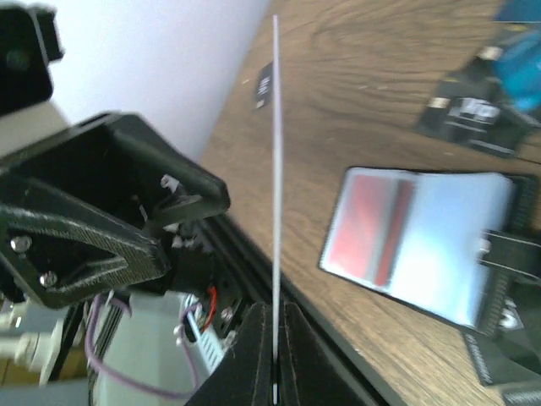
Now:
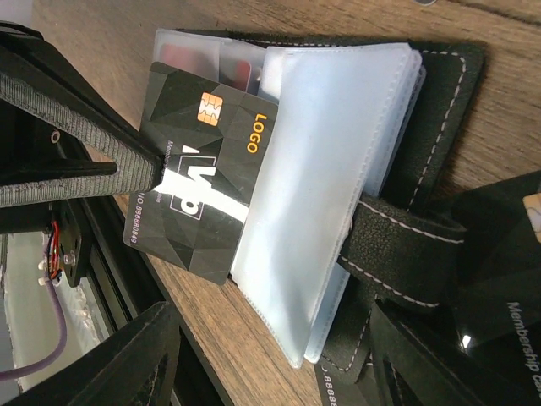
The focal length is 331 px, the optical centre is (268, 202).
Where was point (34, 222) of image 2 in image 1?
[197, 287]
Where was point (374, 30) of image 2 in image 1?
[482, 168]
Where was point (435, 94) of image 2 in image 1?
[518, 192]
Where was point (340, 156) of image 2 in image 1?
[474, 218]
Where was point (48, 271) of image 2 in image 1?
[188, 332]
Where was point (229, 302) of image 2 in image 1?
[391, 318]
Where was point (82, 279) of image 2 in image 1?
[230, 333]
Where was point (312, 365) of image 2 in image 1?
[461, 342]
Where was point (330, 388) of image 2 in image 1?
[476, 353]
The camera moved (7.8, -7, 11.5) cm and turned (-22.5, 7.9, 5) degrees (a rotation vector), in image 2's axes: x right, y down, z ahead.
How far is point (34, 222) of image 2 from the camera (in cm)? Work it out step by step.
In image 1: (197, 287)
Lens distortion: small
Without the rotation = (197, 287) rotated by (22.5, -7.9, -5) degrees = (152, 164)
Parallax in x = 152 − 34 = 118 px
Pixels from centre = 152 − 268 = -116 px
Depth = (focal length × move right − pixels from centre × move ahead) ÷ parallax = (331 × 7.8 − (-116) × 11.5) ÷ 118 = (2581.8 − (-1334)) ÷ 118 = 3915.8 ÷ 118 = 33.2 cm
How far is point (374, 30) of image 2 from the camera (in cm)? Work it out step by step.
In image 1: (482, 168)
Lens distortion: small
Without the rotation = (482, 168) rotated by (22.5, -7.9, -5) degrees = (436, 13)
Parallax in x = 436 − 374 = 62 px
Pixels from centre = 436 − 268 = 168 px
Depth = (focal length × move right − pixels from centre × move ahead) ÷ parallax = (331 × 7.8 − 168 × 11.5) ÷ 62 = (2581.8 − 1932) ÷ 62 = 649.8 ÷ 62 = 10.5 cm
